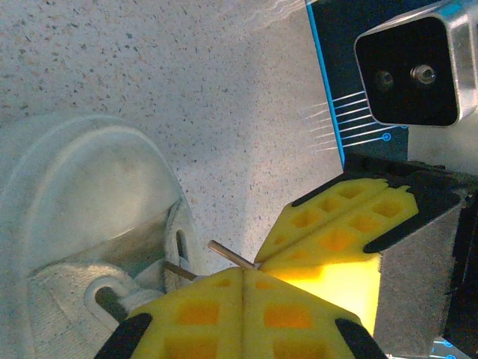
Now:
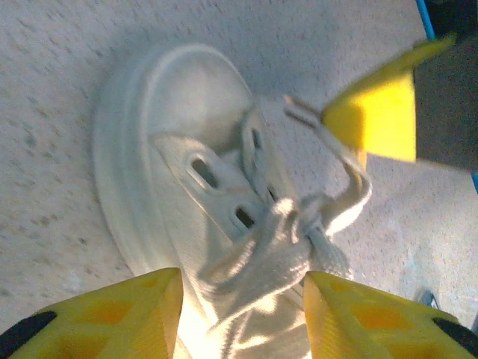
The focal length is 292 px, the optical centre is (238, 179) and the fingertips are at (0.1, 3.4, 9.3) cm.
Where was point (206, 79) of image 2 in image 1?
[124, 175]
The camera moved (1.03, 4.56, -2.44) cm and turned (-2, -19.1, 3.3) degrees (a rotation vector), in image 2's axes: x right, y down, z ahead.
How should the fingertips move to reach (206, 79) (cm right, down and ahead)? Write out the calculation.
Same point in image 1: (124, 175)
Lens distortion: small
Corrected for the turn = (124, 175) rotated by (2, 19.1, -3.3) degrees = (226, 169)
Parallax in y = 169 - 79 = 90 px
Pixels from centre = 169 - 179 = -10 px
Depth = (focal length × move down - pixels from centre × move ahead) / parallax = (292 × 4.56 - (-10) × (-2.44)) / 90 = (1331.52 - 24.4) / 90 = 1307.12 / 90 = 14.5 cm
Right of the camera = (x - centre x) × depth / focal length = (206 - 238) × 14.5 / 292 = -1.6 cm
Down from the camera = (y - centre y) × depth / focal length = (79 - 179) × 14.5 / 292 = -5.0 cm
Offset = (right, down, depth) - fingertips = (-1.6, -5.0, 14.5) - (0.1, 3.4, 9.3) = (-1.7, -8.4, 5.2) cm
Would closing now pinch that exact spot? no
